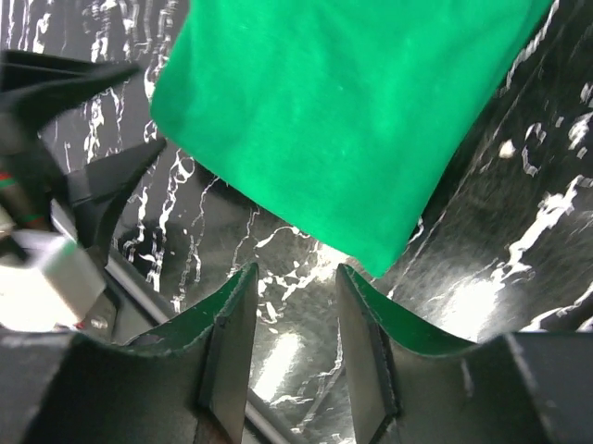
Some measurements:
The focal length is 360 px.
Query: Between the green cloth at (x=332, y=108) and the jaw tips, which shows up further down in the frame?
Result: In the frame, the jaw tips appear further down.
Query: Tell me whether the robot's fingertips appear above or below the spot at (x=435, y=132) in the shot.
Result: The robot's fingertips appear below the spot at (x=435, y=132) in the shot.
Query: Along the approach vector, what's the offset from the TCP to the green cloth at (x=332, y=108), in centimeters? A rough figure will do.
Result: 11 centimeters.
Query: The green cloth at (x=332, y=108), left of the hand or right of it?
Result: Going by the photo, right.
